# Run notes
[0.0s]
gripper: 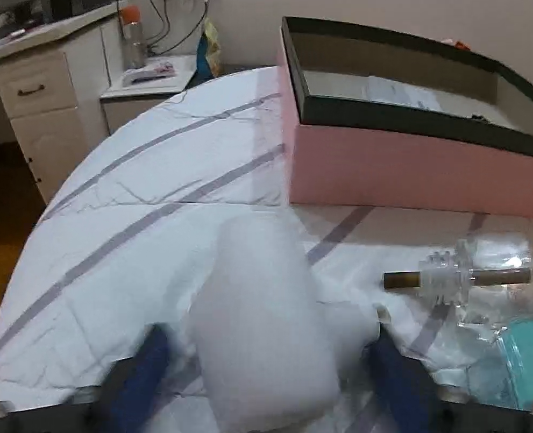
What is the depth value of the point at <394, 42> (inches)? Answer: I'd say 12.3 inches.
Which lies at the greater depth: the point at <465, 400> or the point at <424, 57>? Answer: That's the point at <424, 57>.
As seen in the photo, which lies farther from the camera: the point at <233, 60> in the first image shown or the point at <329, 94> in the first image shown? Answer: The point at <233, 60> in the first image shown is the more distant one.
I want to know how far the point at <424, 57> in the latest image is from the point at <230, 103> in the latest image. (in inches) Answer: They're about 9.2 inches apart.
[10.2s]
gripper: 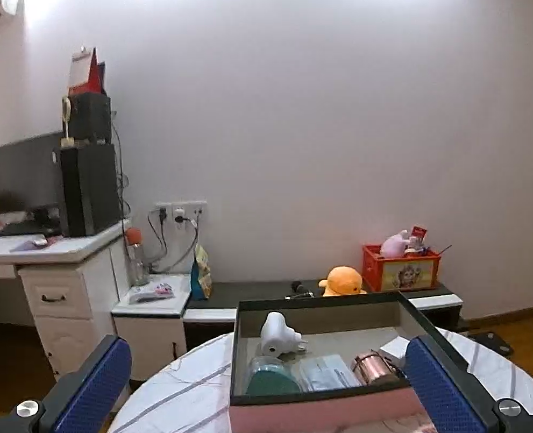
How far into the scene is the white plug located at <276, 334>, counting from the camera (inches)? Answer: It's about 17.0 inches away.
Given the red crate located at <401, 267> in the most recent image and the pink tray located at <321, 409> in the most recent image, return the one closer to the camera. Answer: The pink tray is nearer the lens.
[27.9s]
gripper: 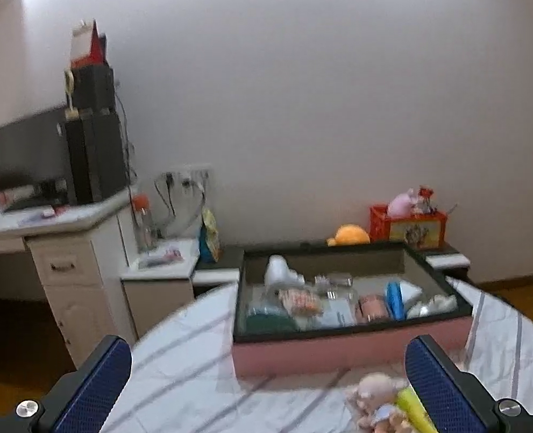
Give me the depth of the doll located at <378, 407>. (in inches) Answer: The camera is 9.9 inches from the doll located at <378, 407>.
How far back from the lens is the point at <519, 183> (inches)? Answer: Maybe 59.0 inches.
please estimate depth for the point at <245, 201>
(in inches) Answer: Depth: 60.4 inches.
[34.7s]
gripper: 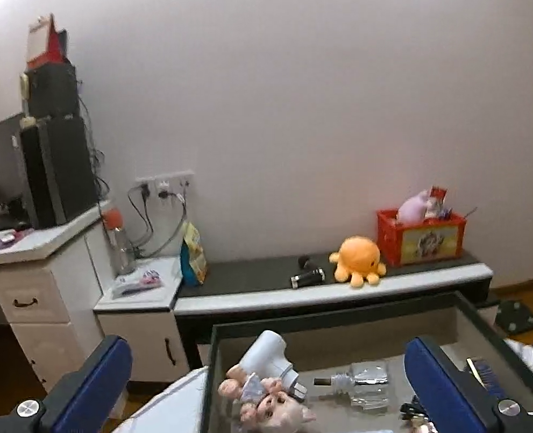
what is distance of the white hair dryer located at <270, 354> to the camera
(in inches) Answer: Estimated at 10.9 inches.
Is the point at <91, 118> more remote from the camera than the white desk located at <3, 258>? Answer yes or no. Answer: yes
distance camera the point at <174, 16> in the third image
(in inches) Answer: Roughly 51.2 inches.
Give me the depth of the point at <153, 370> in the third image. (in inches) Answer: The point at <153, 370> in the third image sits about 13.1 inches away.
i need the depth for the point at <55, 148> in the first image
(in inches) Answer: That's 36.2 inches.
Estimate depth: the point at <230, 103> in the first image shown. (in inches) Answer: The camera is 10.1 inches from the point at <230, 103> in the first image shown.
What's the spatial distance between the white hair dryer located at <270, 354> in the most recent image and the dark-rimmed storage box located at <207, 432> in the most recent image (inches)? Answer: I'd say 3.8 inches.
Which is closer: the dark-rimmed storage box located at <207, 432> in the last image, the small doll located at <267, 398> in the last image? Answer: I'd say the dark-rimmed storage box.
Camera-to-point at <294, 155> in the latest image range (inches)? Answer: Roughly 50.0 inches from the viewpoint.
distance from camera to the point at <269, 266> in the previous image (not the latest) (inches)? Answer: It's roughly 19.0 inches from the lens.
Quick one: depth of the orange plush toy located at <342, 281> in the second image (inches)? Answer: Roughly 49.9 inches.
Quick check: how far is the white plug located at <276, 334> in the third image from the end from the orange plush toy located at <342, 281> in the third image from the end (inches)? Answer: Looks like 34.9 inches.
